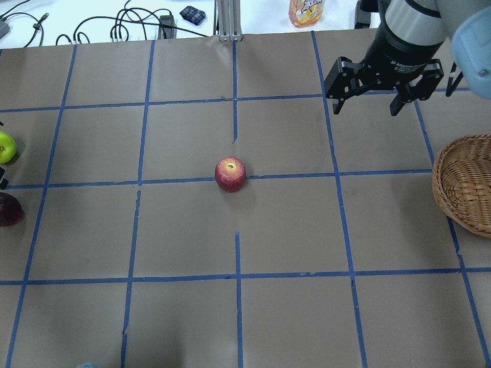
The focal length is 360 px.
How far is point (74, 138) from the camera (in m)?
0.954
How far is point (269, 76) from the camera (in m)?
1.003
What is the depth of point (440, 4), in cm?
31.2
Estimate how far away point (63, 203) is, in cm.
87.8
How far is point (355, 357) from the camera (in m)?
0.708
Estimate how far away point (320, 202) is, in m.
0.843
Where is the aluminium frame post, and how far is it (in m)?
(227, 24), 1.008 m
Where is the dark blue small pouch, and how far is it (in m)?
(194, 16), 1.203 m
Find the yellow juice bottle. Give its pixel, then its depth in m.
(302, 14), 1.136 m
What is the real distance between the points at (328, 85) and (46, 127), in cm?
80.4
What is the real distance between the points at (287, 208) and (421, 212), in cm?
30.9
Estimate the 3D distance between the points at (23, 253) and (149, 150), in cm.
38.3
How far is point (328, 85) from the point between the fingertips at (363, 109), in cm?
10.2
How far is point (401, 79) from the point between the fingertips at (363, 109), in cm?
12.5
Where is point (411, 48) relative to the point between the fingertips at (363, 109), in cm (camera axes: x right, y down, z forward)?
-0.8, -3.4, -16.7
